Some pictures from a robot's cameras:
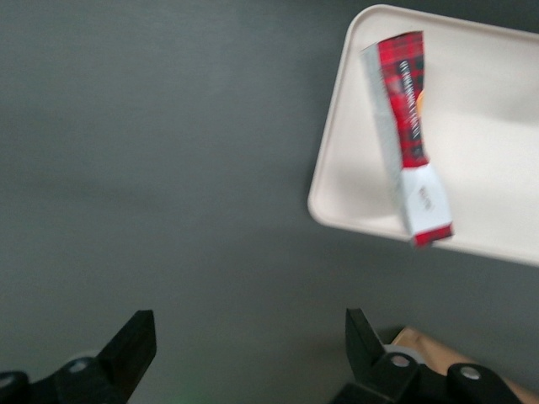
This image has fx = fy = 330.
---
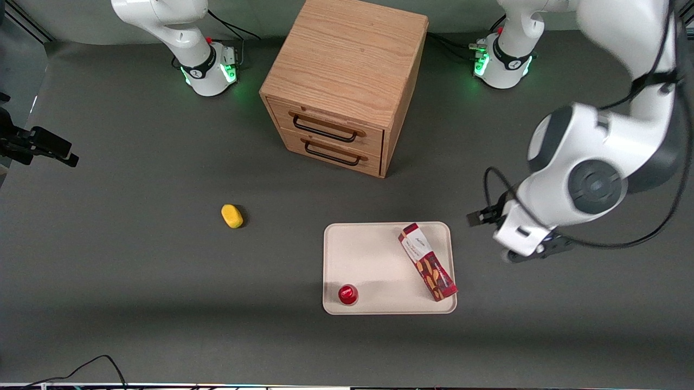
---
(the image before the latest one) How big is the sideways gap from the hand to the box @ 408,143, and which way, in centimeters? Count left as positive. -14.1
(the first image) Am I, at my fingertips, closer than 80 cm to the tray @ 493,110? Yes
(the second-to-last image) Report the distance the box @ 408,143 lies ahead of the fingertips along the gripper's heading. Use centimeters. 15.8
